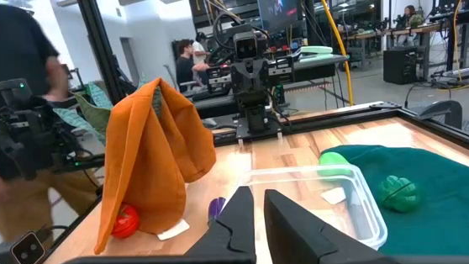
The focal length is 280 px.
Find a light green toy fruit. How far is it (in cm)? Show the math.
Location: (398, 192)
Edge pixels: (395, 210), (404, 178)
Apparent size = sqrt((404 - 395)^2 + (210 - 178)^2) = 33 px
Real size ≈ 4.3 cm
Distance from the camera = focal length * real size / apparent size = 280 * 4.3 / 33 = 36.5 cm
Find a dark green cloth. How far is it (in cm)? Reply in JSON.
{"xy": [450, 227], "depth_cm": 31.6}
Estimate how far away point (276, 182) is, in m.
0.397
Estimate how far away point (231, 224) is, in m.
0.073
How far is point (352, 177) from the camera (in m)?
0.352
